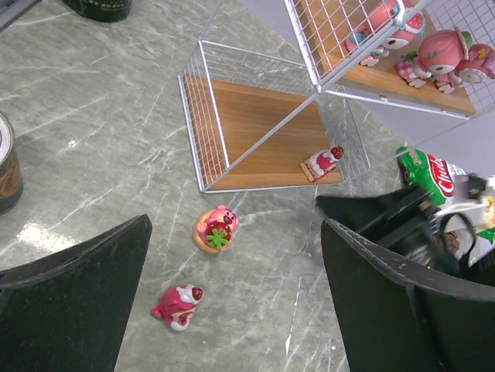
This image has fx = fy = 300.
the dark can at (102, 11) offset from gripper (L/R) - 20.1 centimeters to the left.
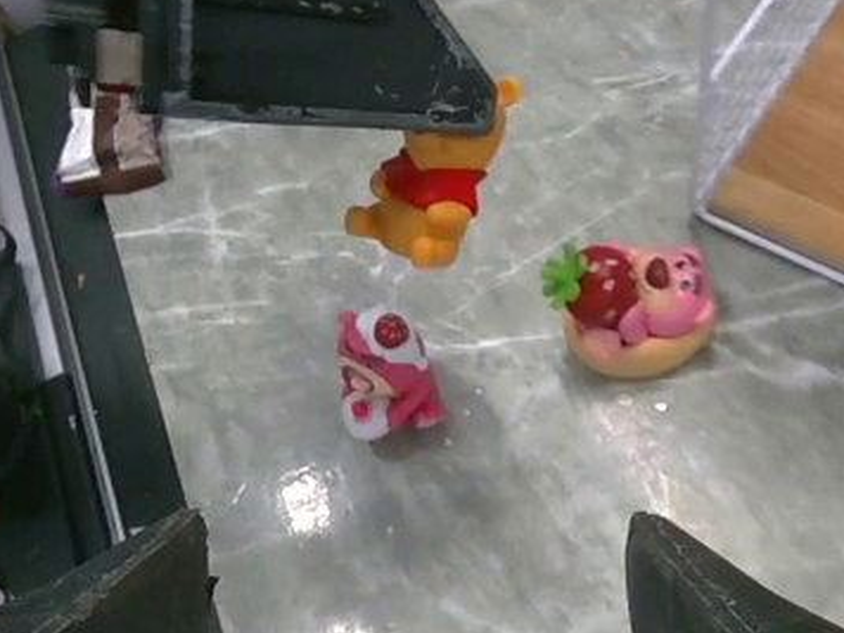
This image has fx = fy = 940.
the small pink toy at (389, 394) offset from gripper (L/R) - 1.9 centimeters to the left.
